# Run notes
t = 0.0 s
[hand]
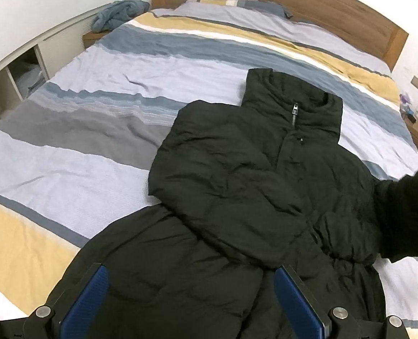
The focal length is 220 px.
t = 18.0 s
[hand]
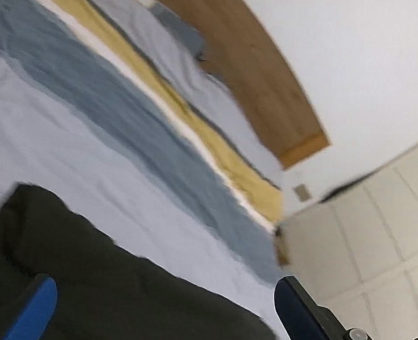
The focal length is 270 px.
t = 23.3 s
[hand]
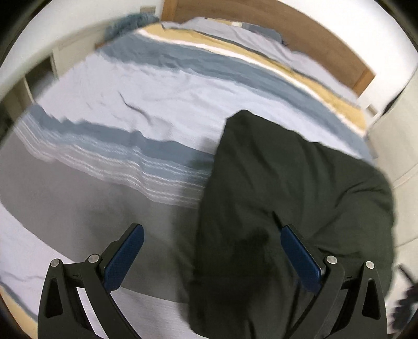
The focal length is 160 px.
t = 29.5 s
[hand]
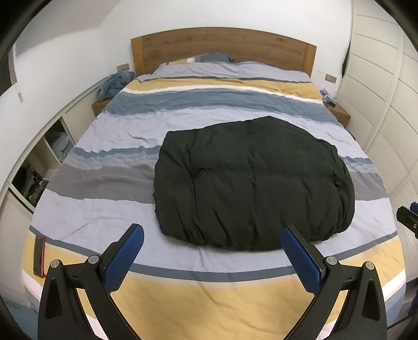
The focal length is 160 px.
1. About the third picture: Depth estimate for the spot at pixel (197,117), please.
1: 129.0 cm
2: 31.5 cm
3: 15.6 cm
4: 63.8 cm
2
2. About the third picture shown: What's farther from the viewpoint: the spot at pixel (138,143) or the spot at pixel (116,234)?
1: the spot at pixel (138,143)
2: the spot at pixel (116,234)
1
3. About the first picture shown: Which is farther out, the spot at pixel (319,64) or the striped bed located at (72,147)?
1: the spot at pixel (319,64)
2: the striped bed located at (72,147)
1
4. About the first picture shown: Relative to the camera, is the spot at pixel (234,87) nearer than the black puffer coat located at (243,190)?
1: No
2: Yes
1
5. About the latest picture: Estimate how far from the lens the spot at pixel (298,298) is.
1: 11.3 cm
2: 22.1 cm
2
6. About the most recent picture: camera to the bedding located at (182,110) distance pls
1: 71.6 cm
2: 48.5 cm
1
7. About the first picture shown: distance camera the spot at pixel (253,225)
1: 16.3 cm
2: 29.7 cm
2
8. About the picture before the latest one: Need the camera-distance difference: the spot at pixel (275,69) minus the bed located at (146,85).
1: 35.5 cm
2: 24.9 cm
1
